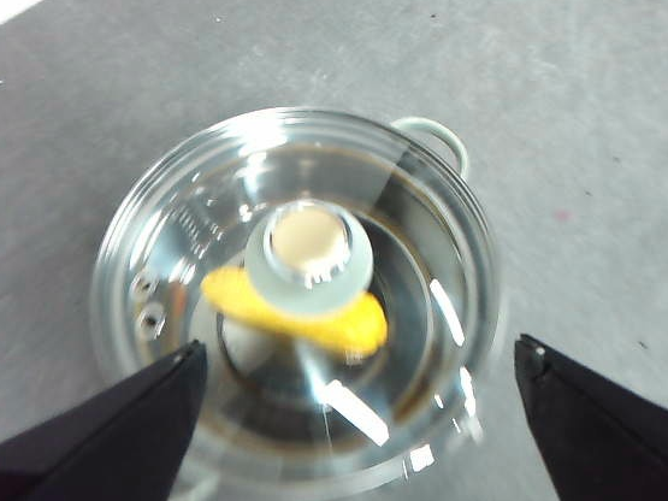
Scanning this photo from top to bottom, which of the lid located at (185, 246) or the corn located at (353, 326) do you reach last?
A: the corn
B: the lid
A

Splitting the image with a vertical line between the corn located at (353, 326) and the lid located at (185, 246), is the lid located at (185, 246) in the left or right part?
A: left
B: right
A

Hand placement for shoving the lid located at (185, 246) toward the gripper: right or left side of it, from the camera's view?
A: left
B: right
A

